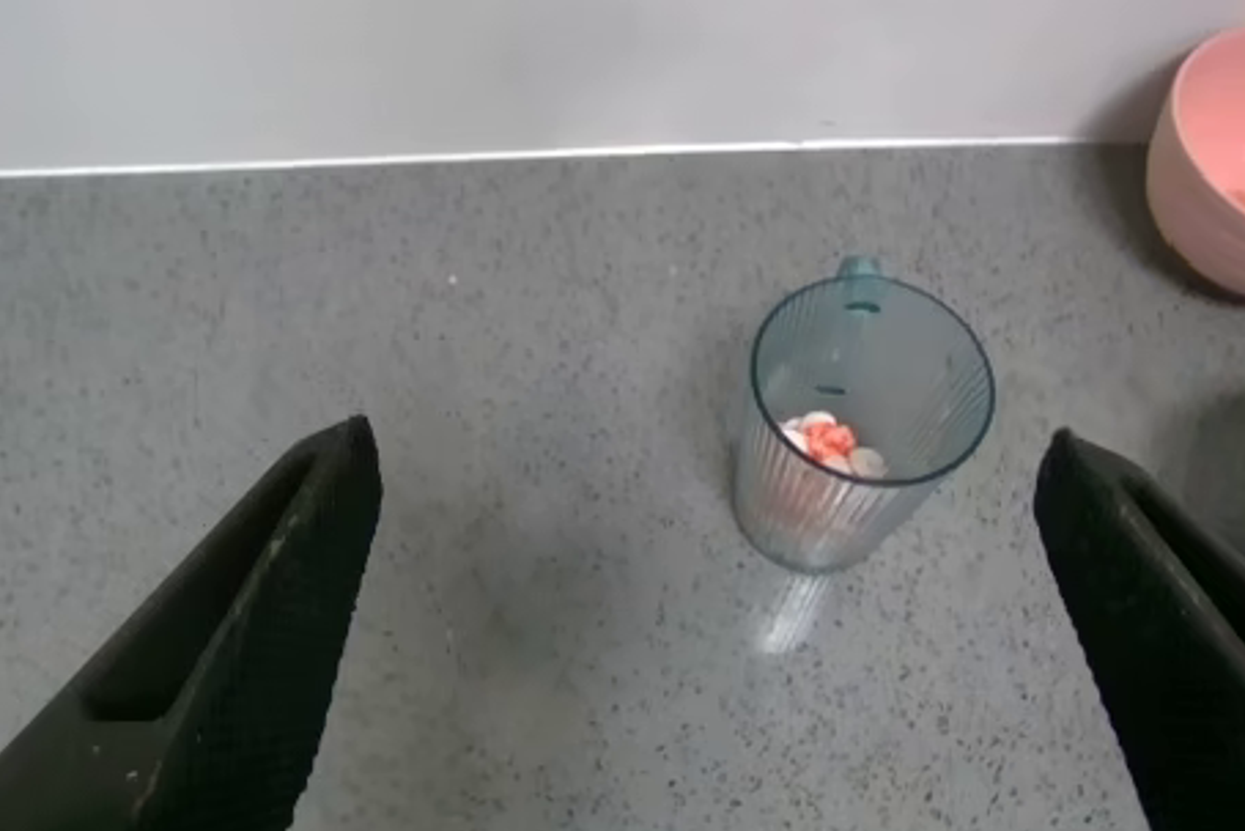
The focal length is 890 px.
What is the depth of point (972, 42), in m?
0.440
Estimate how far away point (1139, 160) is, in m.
0.493
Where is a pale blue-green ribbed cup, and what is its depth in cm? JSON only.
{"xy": [867, 355], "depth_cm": 35.7}
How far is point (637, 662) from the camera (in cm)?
37.0
